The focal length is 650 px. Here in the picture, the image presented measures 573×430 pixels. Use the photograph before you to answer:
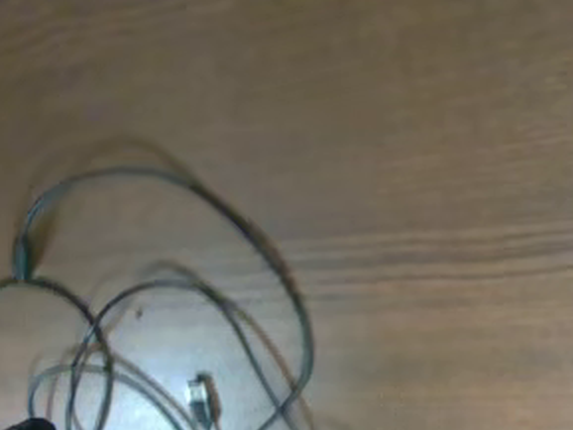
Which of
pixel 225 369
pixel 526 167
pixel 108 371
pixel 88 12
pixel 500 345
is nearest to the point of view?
pixel 526 167

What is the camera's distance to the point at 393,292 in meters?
0.359

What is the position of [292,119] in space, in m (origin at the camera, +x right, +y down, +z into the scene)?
(0.004, -0.052, 0.358)

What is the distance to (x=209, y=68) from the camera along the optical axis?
373mm

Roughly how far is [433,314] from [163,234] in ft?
0.582

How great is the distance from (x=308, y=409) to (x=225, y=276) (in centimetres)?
9.9

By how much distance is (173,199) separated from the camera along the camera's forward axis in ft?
1.341

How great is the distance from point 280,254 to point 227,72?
10.9 cm

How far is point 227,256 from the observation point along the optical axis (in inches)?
15.87

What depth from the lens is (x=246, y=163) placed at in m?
0.378

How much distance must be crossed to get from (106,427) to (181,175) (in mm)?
214

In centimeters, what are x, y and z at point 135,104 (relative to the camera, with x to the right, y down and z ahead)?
(-8.9, -6.7, 40.2)

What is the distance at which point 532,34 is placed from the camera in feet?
0.954

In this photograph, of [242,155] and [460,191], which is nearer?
[460,191]

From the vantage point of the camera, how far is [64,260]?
46.3cm

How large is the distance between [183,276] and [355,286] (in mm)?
117

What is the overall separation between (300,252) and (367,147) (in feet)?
0.252

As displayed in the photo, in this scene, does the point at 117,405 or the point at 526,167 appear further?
the point at 117,405

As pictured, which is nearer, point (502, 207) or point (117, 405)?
point (502, 207)

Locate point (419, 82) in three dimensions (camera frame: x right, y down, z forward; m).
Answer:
(0.068, -0.067, 0.321)

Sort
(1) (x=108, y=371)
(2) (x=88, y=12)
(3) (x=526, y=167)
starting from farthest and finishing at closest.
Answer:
(1) (x=108, y=371)
(2) (x=88, y=12)
(3) (x=526, y=167)

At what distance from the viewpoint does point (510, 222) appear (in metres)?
0.319

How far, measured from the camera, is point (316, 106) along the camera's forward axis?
350 millimetres
